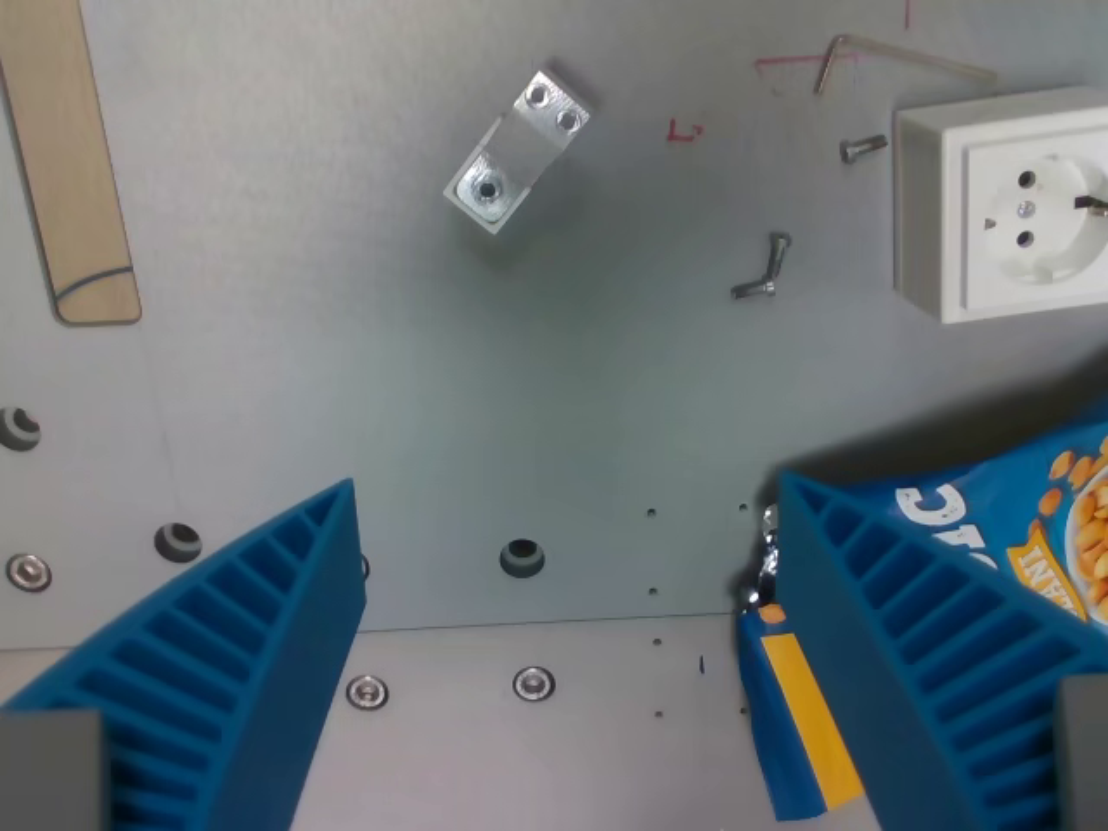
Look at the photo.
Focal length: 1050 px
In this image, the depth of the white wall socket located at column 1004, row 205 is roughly 11.9 in.
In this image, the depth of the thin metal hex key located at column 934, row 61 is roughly 12.4 in.
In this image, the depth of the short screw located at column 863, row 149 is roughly 12.8 in.
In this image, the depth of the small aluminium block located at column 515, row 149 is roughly 12.2 in.
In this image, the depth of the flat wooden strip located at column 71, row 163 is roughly 12.7 in.
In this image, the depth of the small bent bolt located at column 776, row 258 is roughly 13.4 in.
